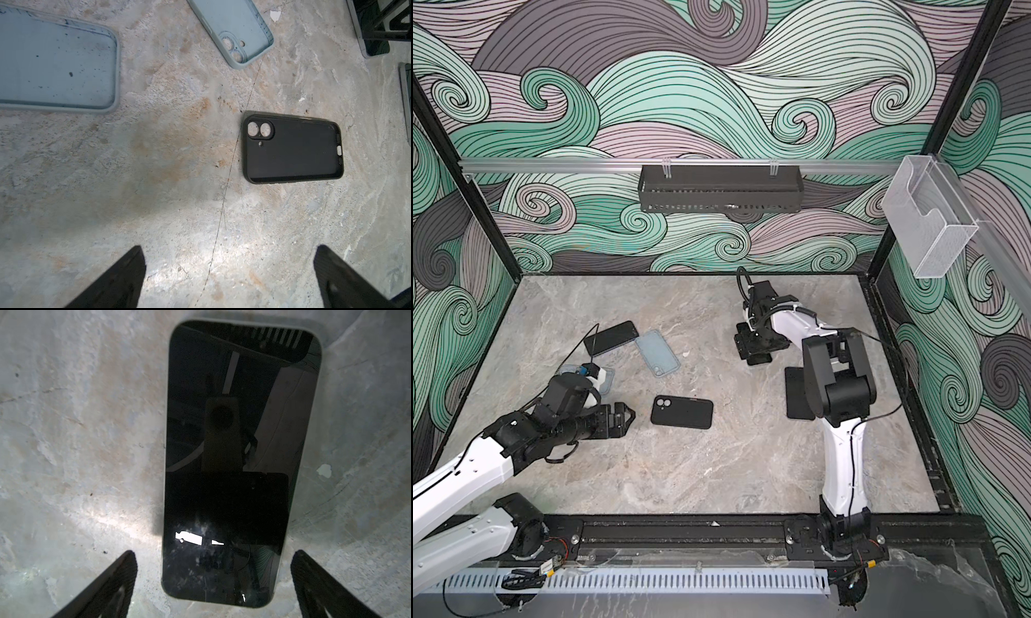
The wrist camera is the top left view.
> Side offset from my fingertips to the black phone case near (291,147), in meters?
My estimate is 0.084 meters right.
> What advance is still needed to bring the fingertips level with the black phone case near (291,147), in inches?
I'd say 5.8 inches.
